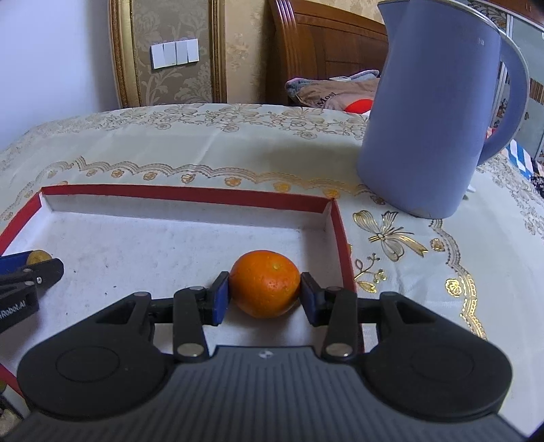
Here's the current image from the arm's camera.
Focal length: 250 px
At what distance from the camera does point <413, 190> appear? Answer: Approximately 22.8 cm.
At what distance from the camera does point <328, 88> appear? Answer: Approximately 89.9 cm.
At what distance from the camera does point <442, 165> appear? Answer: Approximately 20.3 cm.
